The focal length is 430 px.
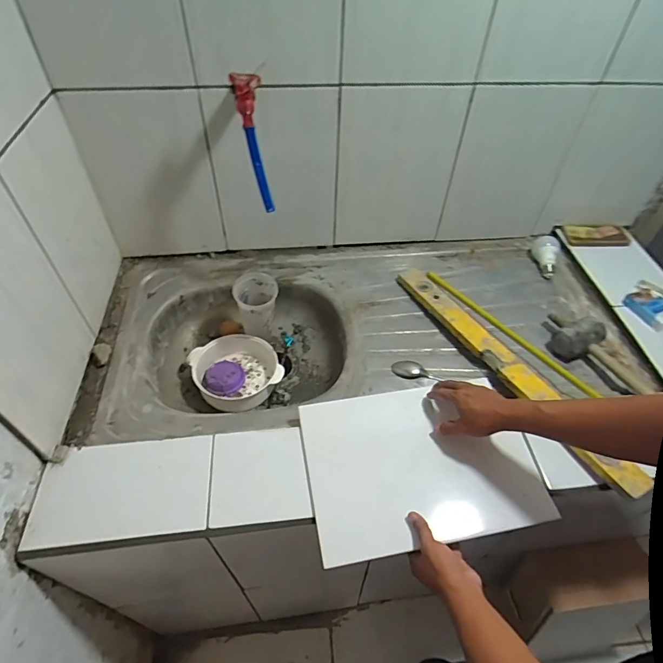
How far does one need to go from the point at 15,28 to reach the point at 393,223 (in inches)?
30.48

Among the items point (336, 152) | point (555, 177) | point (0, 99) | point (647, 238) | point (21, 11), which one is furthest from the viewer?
point (647, 238)

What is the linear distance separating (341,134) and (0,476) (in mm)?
814

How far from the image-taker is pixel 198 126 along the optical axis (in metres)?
0.799

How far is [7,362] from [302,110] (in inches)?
25.53

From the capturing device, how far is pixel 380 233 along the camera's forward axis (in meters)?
1.075

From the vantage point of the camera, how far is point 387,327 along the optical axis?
2.959 feet

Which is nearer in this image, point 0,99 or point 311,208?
point 0,99

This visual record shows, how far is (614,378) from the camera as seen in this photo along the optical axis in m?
0.815

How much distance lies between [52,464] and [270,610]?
30.32 inches

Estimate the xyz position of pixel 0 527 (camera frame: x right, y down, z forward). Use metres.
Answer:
(-0.433, 0.256, 0.561)

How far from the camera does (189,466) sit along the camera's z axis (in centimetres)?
65.6

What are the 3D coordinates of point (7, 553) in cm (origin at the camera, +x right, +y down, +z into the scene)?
(-43.1, 29.5, 57.0)

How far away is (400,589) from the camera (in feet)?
3.855

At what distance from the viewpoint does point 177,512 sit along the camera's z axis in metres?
0.612

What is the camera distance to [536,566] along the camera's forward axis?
91.1cm

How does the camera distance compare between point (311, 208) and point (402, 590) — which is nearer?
point (311, 208)

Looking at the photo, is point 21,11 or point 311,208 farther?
point 311,208

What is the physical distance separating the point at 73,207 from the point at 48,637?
0.704 metres

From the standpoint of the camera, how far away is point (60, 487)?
0.632m

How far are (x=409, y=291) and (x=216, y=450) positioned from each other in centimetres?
53.3

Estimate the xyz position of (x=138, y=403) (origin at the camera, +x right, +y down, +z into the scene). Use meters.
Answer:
(-0.345, 0.129, 0.765)

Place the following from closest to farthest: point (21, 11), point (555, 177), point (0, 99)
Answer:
point (0, 99) < point (21, 11) < point (555, 177)
